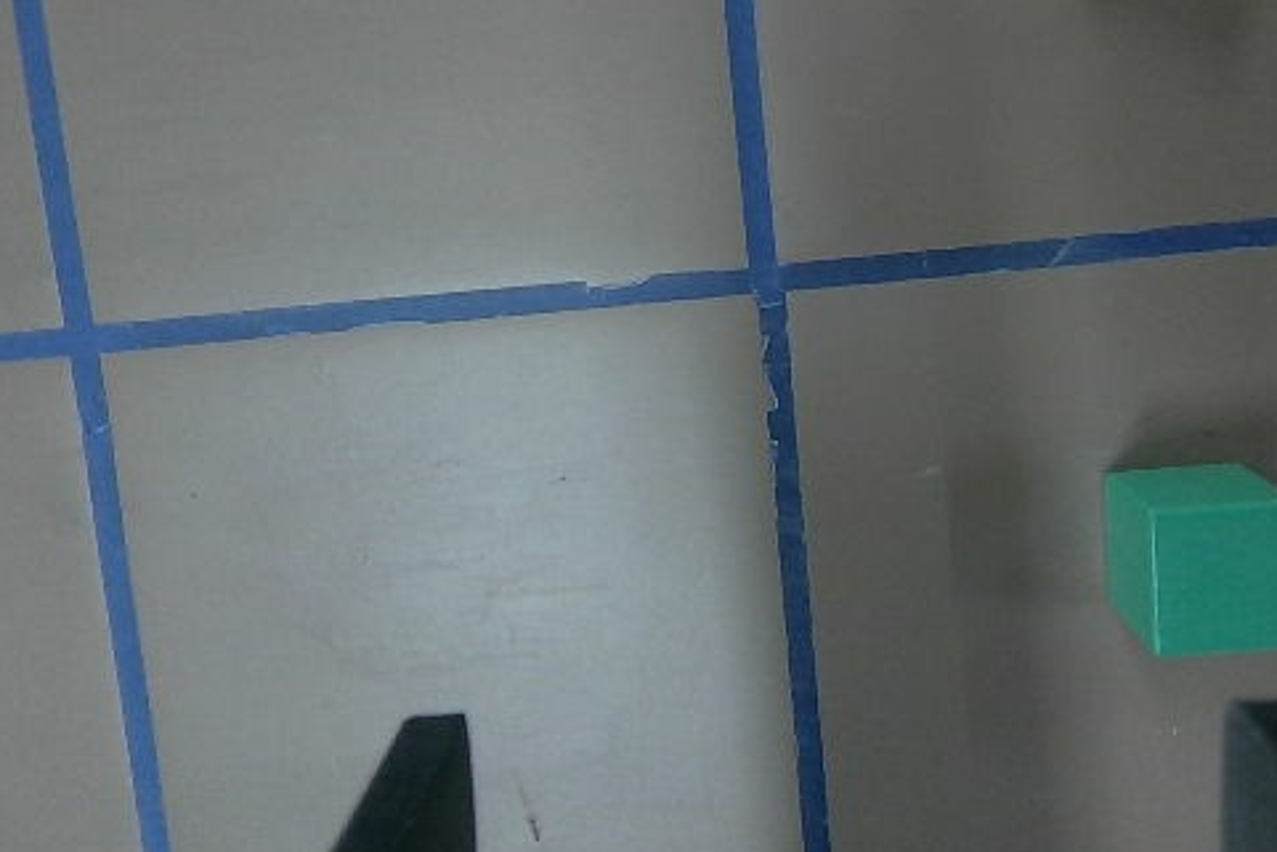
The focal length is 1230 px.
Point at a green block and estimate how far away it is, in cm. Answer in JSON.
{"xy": [1203, 540], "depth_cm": 39.0}
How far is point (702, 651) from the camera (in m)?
0.444
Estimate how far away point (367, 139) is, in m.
0.421
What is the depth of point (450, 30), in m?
0.417
